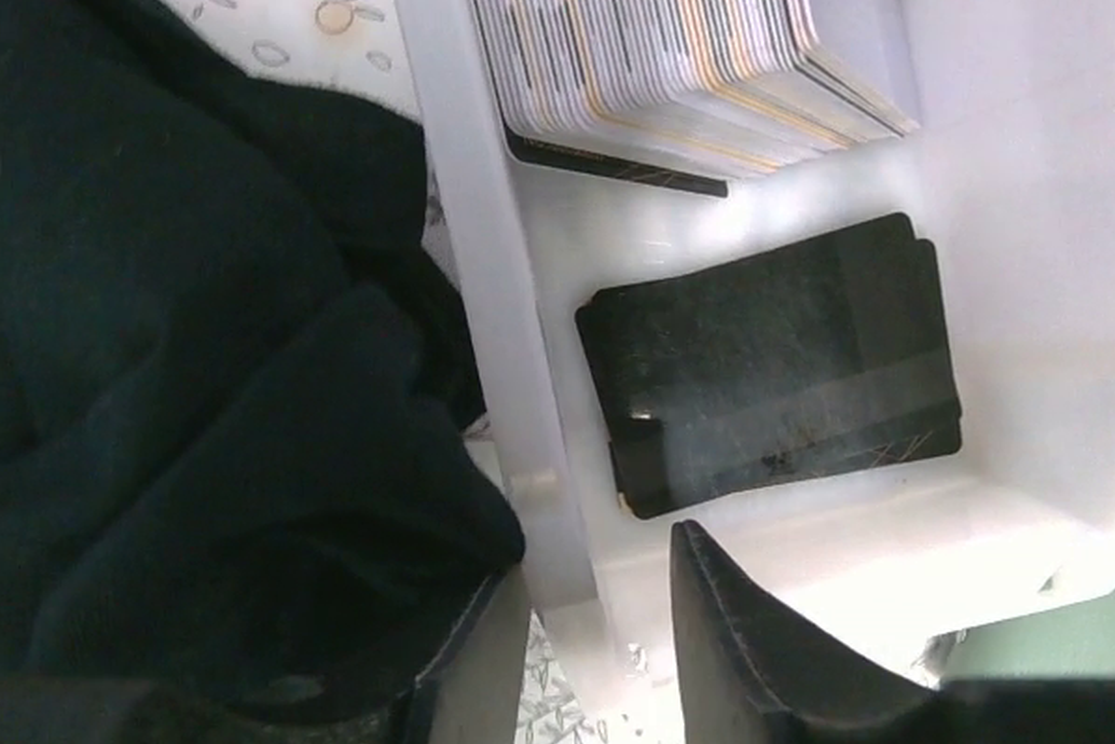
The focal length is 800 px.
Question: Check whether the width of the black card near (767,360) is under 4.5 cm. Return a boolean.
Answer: False

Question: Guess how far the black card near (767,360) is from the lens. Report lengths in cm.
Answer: Approximately 19.7 cm.

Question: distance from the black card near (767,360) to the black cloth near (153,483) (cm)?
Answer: Approximately 13.9 cm.

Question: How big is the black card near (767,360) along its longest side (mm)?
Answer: Approximately 87 mm.

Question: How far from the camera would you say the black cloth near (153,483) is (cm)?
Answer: Approximately 9.5 cm.

